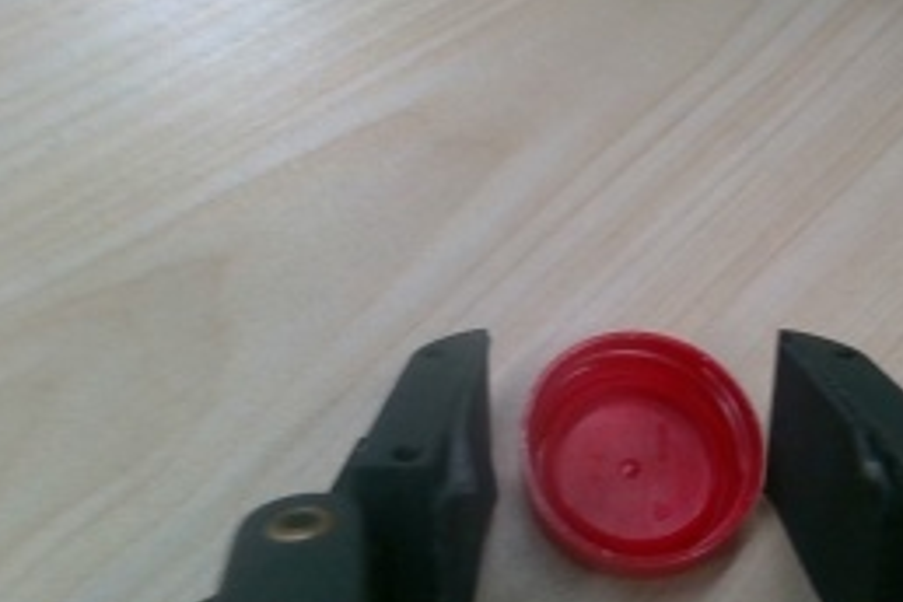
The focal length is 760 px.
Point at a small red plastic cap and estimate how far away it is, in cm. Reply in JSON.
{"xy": [638, 421], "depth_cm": 11.3}
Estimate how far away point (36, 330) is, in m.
0.117
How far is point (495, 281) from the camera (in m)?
0.126
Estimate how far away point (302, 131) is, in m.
0.138
